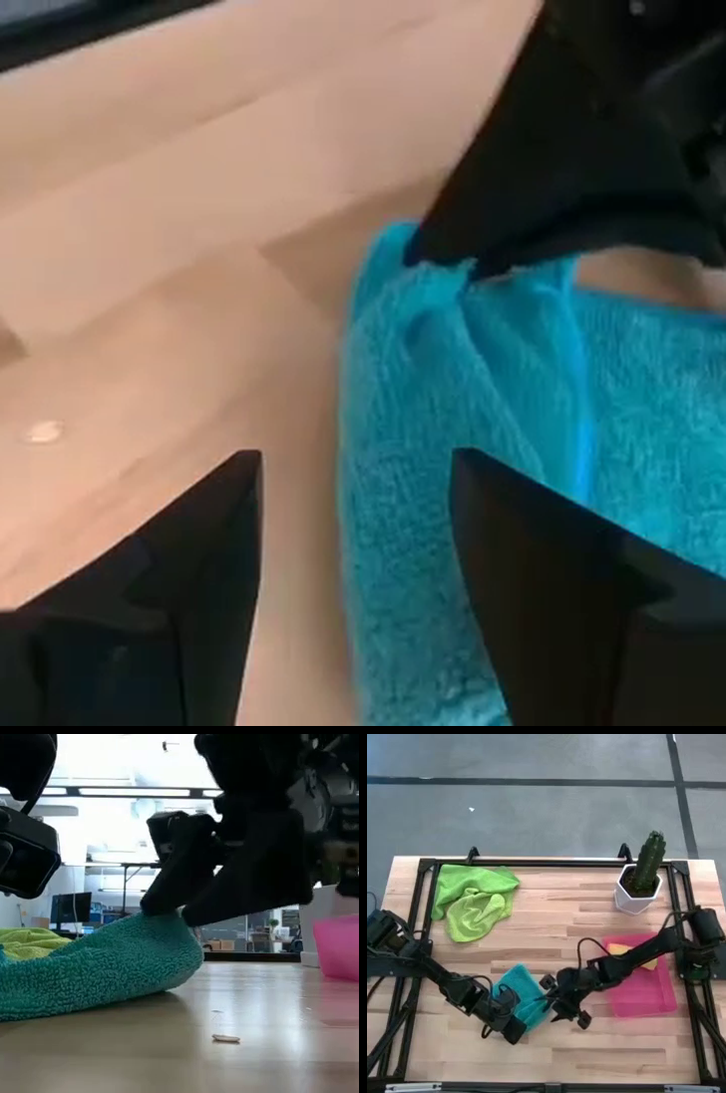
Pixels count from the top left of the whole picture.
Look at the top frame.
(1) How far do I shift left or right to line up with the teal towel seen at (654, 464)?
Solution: Right by 8.1cm.
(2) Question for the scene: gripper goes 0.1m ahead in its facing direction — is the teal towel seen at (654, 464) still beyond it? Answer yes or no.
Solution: No.
